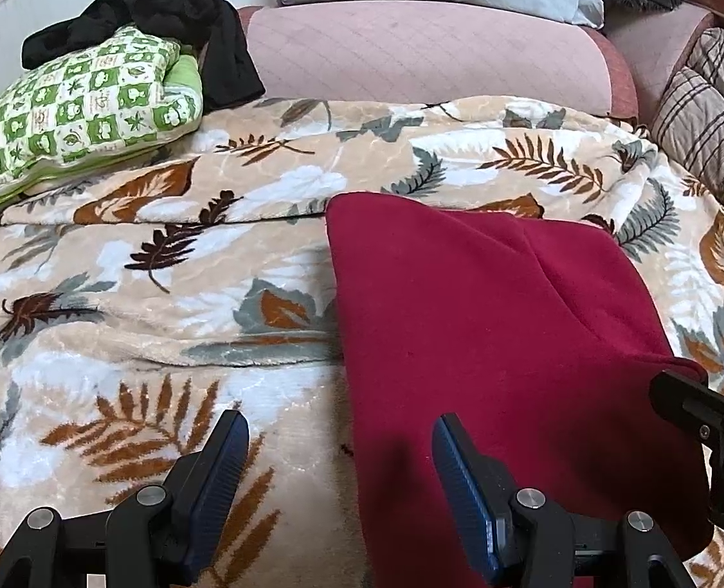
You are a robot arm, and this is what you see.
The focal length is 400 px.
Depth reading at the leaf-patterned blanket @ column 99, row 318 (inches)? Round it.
The depth is 10 inches.
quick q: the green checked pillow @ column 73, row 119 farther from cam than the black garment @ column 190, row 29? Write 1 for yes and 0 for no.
0
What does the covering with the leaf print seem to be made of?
It seems to be made of a soft, plush fleece-like fabric.
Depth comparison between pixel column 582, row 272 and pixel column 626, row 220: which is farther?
The more distant is pixel column 626, row 220.
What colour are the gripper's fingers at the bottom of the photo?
The gripper's fingers are black.
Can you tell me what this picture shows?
A dark red piece of folded fabric lies on a leaf-patterned blanket, with a green and white patterned item, a black cloth and a pink padded surface behind it, and black gripper parts in the foreground.
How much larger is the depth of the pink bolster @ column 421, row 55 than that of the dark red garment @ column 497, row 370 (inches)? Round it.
Around 14 inches deeper.
